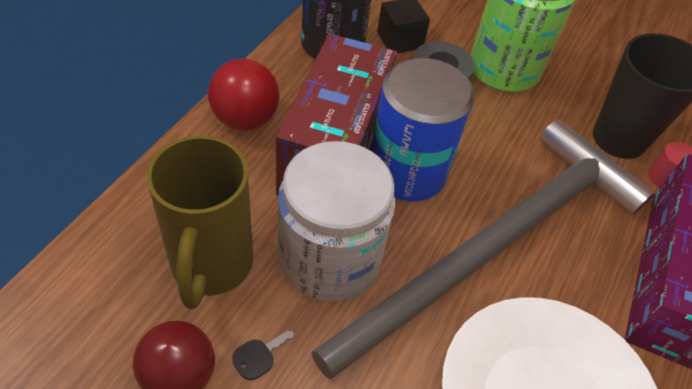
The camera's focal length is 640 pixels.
**Question:** Could you check if the key located at (257, 356) is closer to the camera than 0.3 m? Answer yes or no.
**Answer:** no

**Question:** From the camera, how far is the ball located at (173, 362)?
**Answer:** roughly 0.418 m

**Question:** The jar located at (523, 22) farther than pixel (246, 360) by?
**Answer:** roughly 0.132 m

**Question:** How far into the scene is pixel (321, 118), counting from the camera?
**Answer:** roughly 0.529 m

